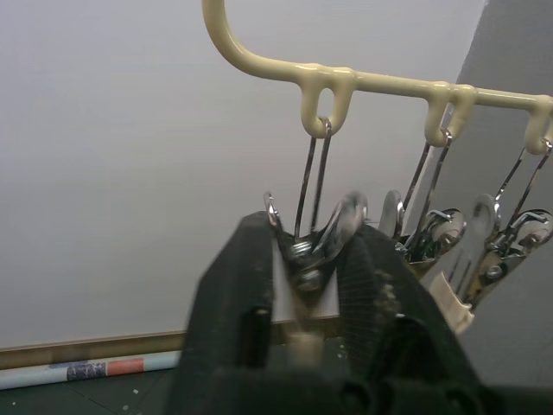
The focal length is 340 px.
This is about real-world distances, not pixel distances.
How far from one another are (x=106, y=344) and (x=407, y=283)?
0.815 m

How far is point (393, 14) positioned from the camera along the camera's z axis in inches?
22.23

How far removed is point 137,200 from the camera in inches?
22.90

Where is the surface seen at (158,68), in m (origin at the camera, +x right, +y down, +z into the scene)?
(-0.173, -0.203, 0.495)

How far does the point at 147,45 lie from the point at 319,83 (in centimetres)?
45.4

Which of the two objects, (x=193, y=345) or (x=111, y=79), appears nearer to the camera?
(x=193, y=345)

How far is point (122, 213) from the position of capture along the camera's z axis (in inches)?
23.07

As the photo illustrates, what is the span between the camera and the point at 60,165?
0.522 meters

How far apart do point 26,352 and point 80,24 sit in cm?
64.0

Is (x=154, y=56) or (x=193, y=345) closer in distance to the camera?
(x=193, y=345)

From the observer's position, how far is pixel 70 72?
468 millimetres

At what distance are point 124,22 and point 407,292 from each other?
52.7cm

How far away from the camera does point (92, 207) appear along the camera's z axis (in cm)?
56.8

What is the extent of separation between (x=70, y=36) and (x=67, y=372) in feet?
2.098

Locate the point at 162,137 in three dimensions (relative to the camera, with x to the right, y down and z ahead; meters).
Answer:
(-0.184, -0.111, 0.544)

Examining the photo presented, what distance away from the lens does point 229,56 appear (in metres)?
0.126

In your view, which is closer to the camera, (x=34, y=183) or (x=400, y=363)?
(x=400, y=363)

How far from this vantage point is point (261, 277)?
71 millimetres

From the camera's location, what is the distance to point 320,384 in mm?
53

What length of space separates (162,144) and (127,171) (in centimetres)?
7.2

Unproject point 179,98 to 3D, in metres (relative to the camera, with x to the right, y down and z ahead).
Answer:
(-0.150, -0.167, 0.522)
